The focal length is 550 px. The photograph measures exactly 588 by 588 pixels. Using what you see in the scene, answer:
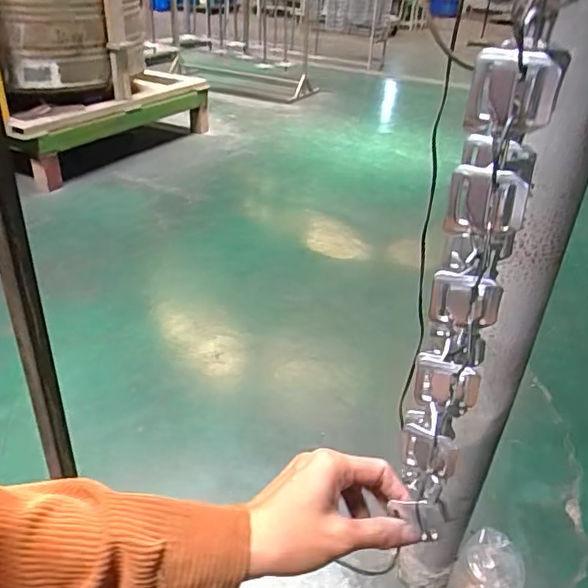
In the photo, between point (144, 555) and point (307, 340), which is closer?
point (144, 555)

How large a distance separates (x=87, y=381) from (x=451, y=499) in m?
1.225

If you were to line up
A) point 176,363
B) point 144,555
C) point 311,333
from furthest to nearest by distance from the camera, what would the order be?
point 311,333, point 176,363, point 144,555

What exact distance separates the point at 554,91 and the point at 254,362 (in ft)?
6.094

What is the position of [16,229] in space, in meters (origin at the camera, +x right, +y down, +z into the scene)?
(-0.326, -0.076, 0.650)

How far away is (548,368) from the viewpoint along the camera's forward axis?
2086mm

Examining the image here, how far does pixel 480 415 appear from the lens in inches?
38.06

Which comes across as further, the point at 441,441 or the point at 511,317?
the point at 511,317

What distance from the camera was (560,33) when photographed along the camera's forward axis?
0.680 metres

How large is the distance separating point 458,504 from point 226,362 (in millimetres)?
1096

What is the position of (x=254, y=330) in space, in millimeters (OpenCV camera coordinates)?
(-160, 144, 2213)

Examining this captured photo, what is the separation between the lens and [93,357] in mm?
1904

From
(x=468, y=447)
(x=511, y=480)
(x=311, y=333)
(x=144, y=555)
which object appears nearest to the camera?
(x=144, y=555)

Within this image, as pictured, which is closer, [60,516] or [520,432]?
[60,516]

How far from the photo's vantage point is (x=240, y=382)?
6.307 feet

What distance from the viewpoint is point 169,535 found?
0.310m

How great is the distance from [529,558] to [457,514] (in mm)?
414

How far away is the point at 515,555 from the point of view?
1139 mm

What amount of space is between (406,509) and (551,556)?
1.286 meters

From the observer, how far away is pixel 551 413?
1.823 metres

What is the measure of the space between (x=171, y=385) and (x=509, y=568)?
1157mm

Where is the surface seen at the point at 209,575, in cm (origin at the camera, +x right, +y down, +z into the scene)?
(-4.8, 15.8, 31.0)

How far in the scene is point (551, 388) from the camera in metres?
2.002
